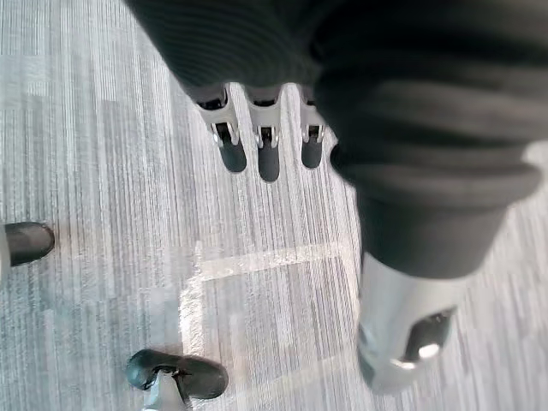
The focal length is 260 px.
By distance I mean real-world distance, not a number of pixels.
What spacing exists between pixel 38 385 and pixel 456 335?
1.12 metres

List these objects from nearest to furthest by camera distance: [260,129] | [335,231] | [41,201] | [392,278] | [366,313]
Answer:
[392,278], [366,313], [260,129], [41,201], [335,231]

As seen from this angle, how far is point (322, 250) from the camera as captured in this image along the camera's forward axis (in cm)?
66.7

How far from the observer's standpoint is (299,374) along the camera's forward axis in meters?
0.60

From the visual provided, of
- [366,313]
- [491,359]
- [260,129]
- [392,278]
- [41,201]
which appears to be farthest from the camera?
[491,359]

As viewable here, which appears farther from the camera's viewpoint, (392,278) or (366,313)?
(366,313)

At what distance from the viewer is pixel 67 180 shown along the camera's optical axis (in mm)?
468

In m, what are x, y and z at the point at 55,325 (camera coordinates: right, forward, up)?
(-0.385, 0.437, -0.192)

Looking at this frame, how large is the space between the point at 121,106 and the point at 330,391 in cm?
80.0

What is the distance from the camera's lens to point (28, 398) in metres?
0.41

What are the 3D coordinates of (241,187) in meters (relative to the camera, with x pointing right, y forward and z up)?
(-0.090, 0.594, 0.061)

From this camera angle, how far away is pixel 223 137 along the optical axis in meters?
0.15

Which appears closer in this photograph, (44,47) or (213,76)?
(213,76)

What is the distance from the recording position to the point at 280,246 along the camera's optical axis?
61.6cm

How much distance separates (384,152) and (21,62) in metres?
0.69

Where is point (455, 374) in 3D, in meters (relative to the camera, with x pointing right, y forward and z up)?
(0.589, 0.858, -0.540)

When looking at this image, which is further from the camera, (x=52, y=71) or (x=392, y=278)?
(x=52, y=71)

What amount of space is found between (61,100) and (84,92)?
0.04 meters

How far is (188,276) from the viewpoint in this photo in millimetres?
526

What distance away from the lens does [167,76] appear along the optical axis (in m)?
0.56

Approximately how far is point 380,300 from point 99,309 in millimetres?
552

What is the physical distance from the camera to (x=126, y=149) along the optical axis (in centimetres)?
51.0

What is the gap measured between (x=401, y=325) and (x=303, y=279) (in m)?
0.57
